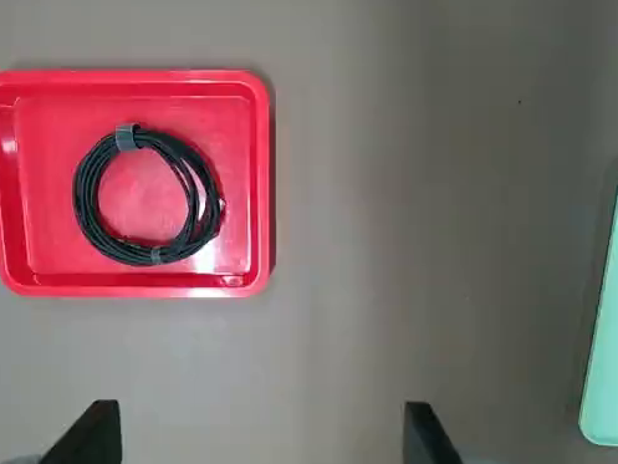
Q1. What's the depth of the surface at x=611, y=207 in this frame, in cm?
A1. About 60.5 cm.

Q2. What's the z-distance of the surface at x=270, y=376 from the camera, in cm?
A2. The camera is 62.6 cm from the surface at x=270, y=376.

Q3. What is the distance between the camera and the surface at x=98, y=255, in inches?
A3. It's about 23.6 in away.

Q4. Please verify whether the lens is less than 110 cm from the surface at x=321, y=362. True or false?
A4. true

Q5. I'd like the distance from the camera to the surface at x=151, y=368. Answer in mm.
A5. 622 mm.

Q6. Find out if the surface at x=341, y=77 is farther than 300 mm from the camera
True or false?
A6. true

